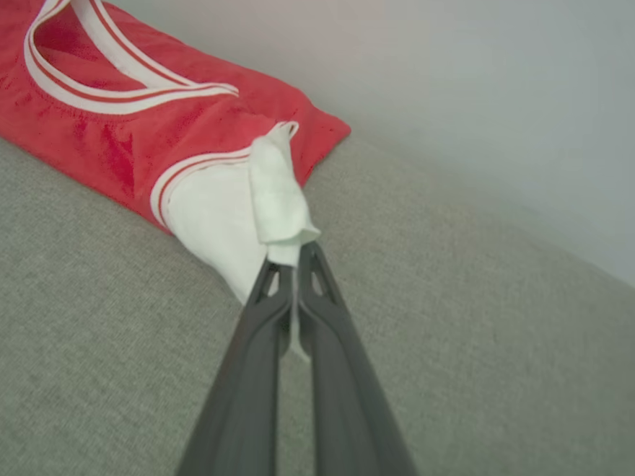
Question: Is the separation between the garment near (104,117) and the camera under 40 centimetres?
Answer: Yes.

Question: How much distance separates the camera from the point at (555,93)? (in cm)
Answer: About 36.2 centimetres.

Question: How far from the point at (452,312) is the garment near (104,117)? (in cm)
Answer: About 25.8 centimetres.

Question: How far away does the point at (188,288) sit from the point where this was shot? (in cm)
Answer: About 18.4 centimetres.

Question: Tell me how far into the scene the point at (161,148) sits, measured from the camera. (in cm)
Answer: About 20.7 centimetres.

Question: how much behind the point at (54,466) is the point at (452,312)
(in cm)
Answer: About 9.5 centimetres.

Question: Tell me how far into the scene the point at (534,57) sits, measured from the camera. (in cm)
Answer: About 34.4 centimetres.

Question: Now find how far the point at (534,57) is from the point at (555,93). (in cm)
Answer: About 4.5 centimetres.

